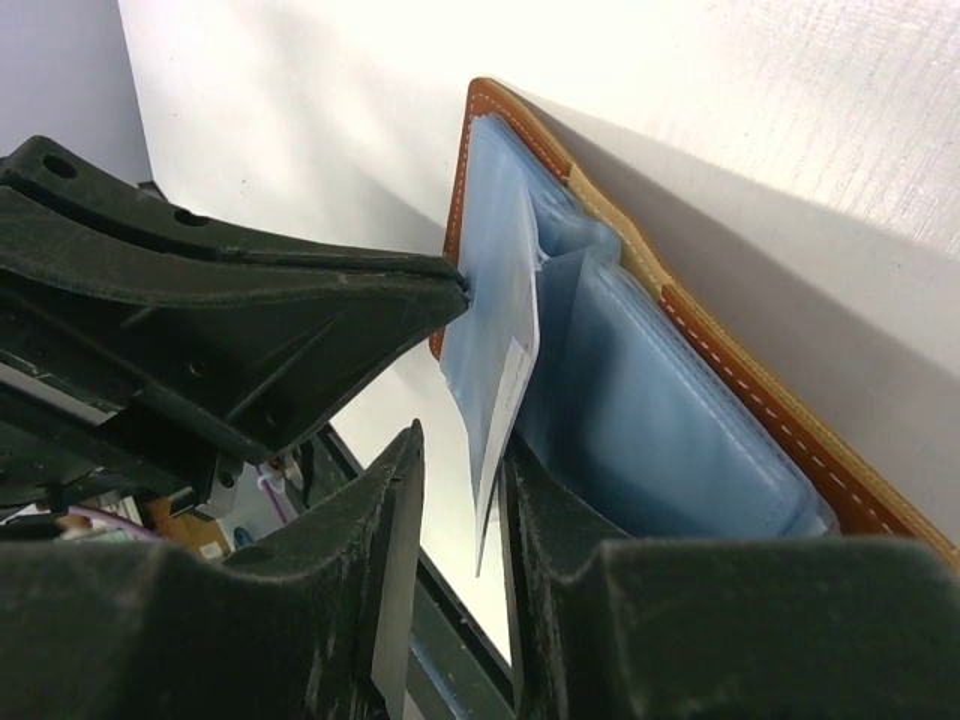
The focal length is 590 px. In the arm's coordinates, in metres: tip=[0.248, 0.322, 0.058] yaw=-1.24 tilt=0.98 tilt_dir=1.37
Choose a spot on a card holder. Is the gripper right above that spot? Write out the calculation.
Card holder: pixel (627, 419)
Spot straight below the gripper: (496, 426)
Offset right in the image ≈ 0.044 m
Offset up in the image ≈ 0.024 m
Image right, in the arm's axes = (cos(yaw), sin(yaw)) = (cos(-1.24), sin(-1.24)) = (0.325, -0.946)
Image up, in the arm's axes = (-sin(yaw), cos(yaw)) = (0.946, 0.325)
Move = offset right * image right + offset up * image up = 0.044 * (0.325, -0.946) + 0.024 * (0.946, 0.325) = (0.037, -0.034) m
Target = tip + move = (0.248, 0.322) + (0.037, -0.034) = (0.285, 0.288) m
Length of the move = sqrt(0.037^2 + (-0.034)^2) = 0.050 m
Lined up (within 0.02 m)? 0.050 >= 0.02, so no
